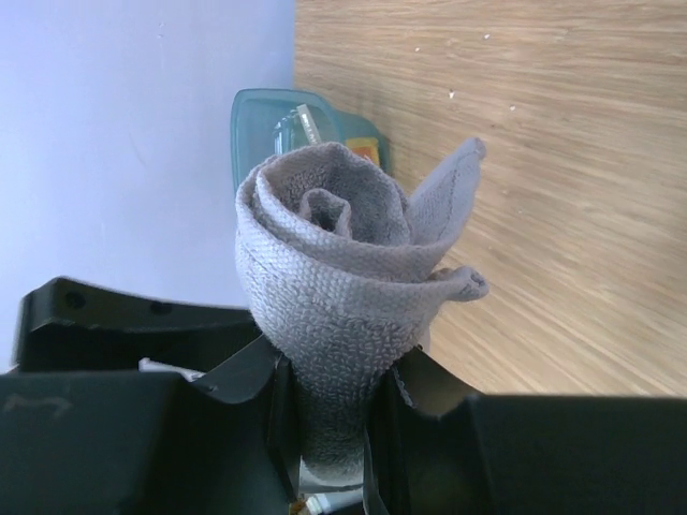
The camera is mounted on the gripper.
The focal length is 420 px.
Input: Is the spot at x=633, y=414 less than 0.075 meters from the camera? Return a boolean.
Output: true
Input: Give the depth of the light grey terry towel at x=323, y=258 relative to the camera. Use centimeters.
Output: 8.5 centimeters
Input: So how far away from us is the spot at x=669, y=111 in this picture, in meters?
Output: 0.223 meters
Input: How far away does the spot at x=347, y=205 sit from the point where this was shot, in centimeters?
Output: 10.7 centimeters
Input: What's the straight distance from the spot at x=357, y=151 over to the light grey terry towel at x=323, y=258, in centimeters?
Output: 34.9 centimeters
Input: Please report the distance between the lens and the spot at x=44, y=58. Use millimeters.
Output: 512 millimeters
